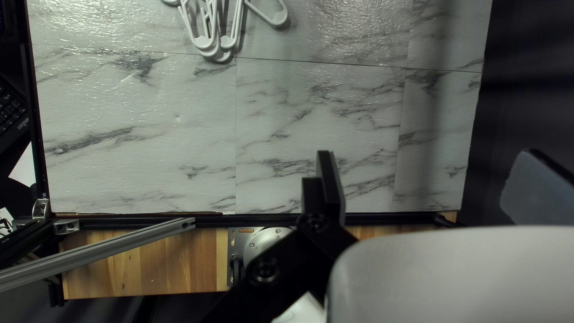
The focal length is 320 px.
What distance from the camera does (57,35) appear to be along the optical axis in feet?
1.612

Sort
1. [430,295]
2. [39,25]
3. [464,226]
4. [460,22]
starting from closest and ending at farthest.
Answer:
[430,295] < [39,25] < [460,22] < [464,226]

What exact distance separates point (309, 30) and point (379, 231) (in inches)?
15.99

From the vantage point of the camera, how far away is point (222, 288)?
620 mm

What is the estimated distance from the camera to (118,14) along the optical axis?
0.499 m

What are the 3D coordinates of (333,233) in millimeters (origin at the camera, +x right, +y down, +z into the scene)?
(14, 21, 98)

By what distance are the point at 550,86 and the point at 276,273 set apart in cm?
73.0

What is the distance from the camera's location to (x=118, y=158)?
54.3 cm

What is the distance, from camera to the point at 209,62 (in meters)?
0.535

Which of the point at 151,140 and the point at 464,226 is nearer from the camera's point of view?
the point at 151,140

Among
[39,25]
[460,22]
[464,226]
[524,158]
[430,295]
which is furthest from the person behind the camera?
[464,226]

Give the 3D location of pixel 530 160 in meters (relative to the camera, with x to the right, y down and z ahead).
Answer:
(0.101, -0.002, 0.132)

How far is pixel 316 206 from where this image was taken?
0.115 m

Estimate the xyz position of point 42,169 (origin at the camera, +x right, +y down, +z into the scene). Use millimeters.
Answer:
(-407, 7, 525)

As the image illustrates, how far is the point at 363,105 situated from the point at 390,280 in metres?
0.556

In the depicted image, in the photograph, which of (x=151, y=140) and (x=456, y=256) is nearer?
(x=456, y=256)

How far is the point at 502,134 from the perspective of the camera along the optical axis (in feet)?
2.315

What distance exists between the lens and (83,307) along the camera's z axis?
0.586m

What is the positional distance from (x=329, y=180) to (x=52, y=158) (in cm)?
57.4

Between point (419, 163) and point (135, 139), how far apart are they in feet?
1.745

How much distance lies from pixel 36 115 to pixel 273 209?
42.0 cm

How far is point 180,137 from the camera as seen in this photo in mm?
552

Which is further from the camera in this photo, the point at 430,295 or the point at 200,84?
the point at 200,84
